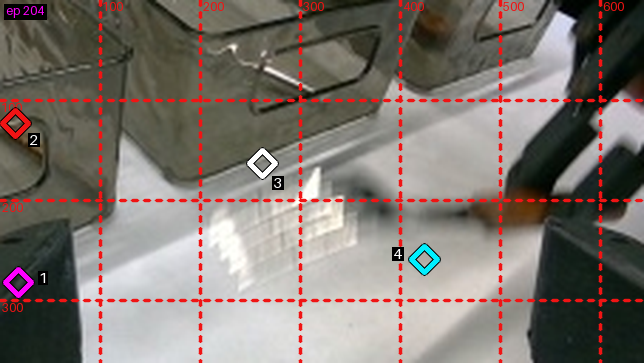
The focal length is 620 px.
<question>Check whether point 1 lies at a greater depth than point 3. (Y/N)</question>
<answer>N.</answer>
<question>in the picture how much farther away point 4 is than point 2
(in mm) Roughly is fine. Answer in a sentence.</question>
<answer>Subtracting the depth of point 2 from that of point 4 gives 99 millimeters.</answer>
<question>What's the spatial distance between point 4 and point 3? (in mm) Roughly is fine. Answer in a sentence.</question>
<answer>Taking depth into account, point 4 and point 3 are 90 millimeters apart.</answer>
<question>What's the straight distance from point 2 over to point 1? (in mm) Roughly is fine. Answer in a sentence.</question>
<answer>The 3D distance between point 2 and point 1 comes to 129 millimeters.</answer>
